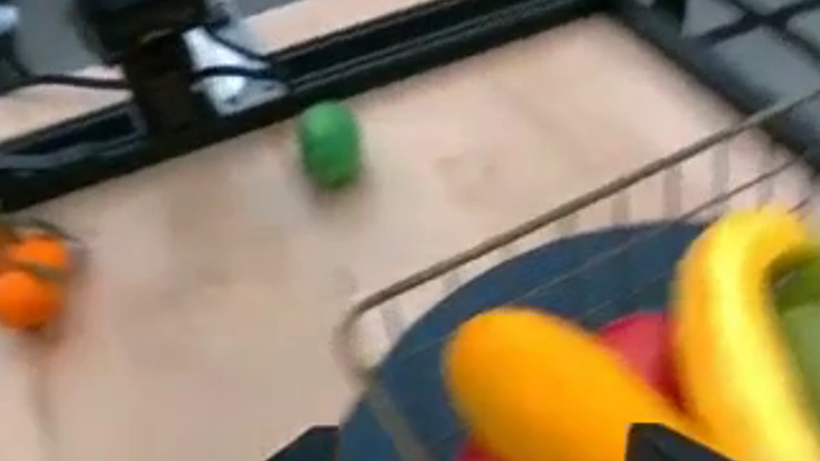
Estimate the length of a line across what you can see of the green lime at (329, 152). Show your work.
Actual span ≈ 5.7 cm
Edge pixels: (329, 103), (329, 187)
Apparent span = 187 − 103 = 84 px
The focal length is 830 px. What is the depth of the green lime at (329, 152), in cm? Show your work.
Depth = focal length × actual span / apparent span = 830 × 5.7 / 84 = 56.3 cm
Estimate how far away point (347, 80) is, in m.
0.648
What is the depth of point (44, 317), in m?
0.510
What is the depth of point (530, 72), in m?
0.645
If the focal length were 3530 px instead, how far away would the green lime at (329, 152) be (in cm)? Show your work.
Depth = focal length × actual span / apparent span = 3530 × 5.7 / 84 = 239.5 cm
